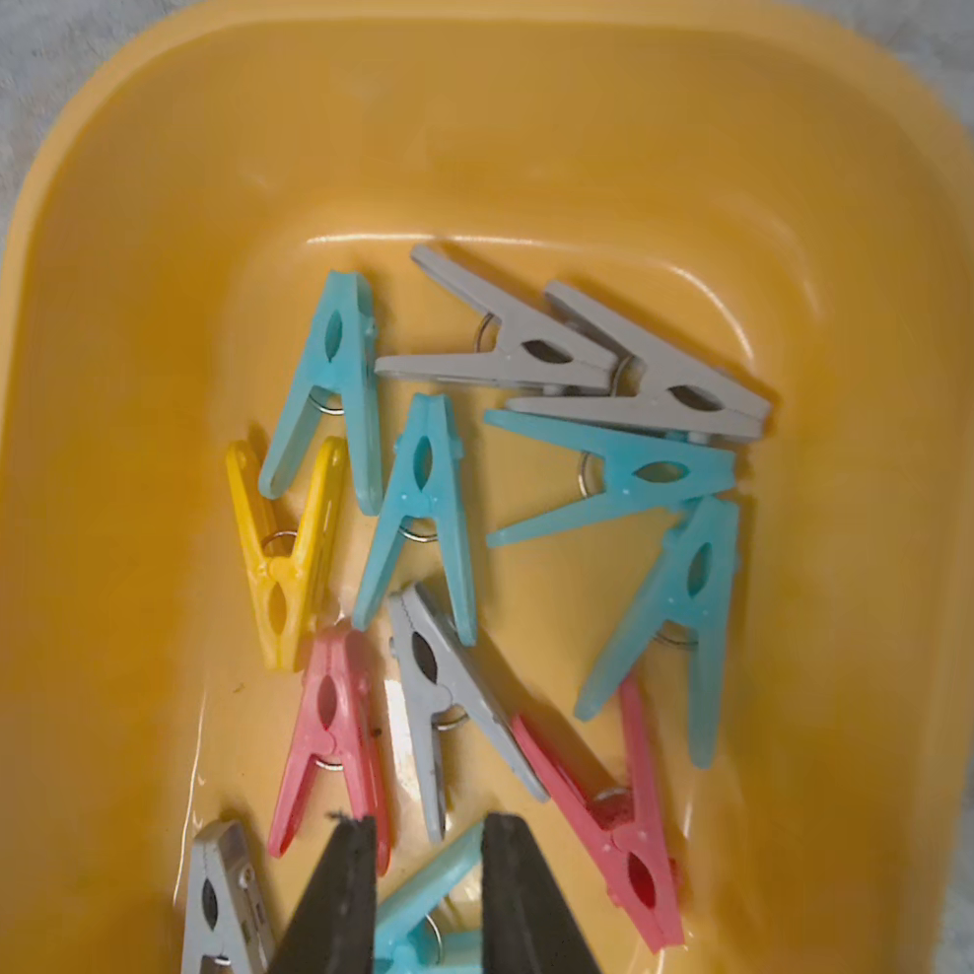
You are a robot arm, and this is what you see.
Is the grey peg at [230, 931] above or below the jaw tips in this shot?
Below.

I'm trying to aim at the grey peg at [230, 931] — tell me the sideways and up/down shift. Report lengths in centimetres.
Left: 5.1cm; down: 8.4cm.

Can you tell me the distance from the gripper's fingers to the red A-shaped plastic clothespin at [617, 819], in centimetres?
Roughly 7.4cm.

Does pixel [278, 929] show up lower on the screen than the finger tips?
Yes.

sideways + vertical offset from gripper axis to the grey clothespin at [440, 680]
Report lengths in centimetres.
Right: 0.2cm; down: 2.4cm.

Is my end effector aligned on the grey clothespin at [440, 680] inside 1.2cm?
No.

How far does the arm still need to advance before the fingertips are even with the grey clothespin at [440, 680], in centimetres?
Roughly 5.6cm.

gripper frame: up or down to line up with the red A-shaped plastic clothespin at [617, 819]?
Down.

